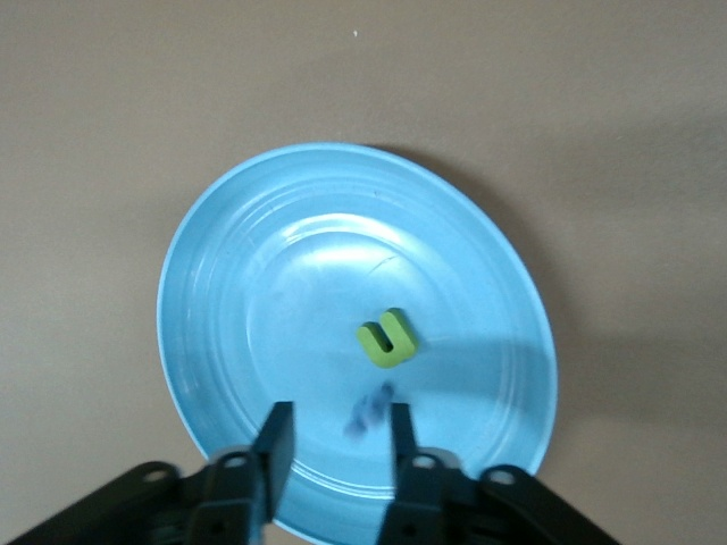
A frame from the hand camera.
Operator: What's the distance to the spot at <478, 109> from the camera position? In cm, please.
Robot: The camera is 18.3 centimeters from the spot at <478, 109>.
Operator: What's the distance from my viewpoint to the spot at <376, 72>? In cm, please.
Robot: I'd estimate 19.5 centimeters.
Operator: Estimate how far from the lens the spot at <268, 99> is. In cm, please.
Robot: Roughly 21.6 centimeters.
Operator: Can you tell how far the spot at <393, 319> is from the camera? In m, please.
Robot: Depth: 0.201 meters.
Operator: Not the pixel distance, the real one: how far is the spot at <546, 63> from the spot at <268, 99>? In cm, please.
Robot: I'd say 12.7 centimeters.
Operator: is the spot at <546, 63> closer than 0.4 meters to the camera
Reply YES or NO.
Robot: YES
